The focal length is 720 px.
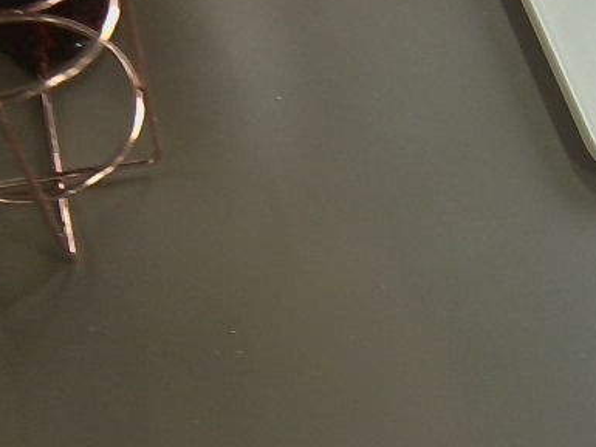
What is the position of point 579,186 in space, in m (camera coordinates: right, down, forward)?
(0.155, -0.021, 0.387)

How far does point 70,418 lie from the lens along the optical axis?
310mm

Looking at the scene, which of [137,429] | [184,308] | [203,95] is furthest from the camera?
[203,95]

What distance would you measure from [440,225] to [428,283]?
0.035 metres

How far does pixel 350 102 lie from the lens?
15.70 inches

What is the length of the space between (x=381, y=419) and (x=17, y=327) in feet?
0.542

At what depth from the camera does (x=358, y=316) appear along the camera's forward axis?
0.340 m

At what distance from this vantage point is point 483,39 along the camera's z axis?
43.5 centimetres

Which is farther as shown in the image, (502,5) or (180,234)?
(502,5)

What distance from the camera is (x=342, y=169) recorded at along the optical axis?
378 mm

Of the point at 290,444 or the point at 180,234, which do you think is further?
the point at 180,234

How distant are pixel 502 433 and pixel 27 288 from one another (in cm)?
22.5

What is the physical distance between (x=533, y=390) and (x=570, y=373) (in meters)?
0.022

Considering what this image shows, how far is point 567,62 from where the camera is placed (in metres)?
0.400

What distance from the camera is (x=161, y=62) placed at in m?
0.397

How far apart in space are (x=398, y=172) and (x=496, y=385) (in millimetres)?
123

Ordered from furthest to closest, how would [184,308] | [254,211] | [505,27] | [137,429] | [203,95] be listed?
[505,27] > [203,95] > [254,211] > [184,308] > [137,429]

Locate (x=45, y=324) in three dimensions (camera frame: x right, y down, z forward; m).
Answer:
(-0.111, 0.045, 0.329)

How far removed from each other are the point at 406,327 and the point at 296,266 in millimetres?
61

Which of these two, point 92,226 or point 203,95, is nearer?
point 92,226

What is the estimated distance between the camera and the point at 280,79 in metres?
0.400

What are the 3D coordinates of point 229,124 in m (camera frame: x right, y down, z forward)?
(-0.035, -0.051, 0.383)

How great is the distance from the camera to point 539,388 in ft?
1.079
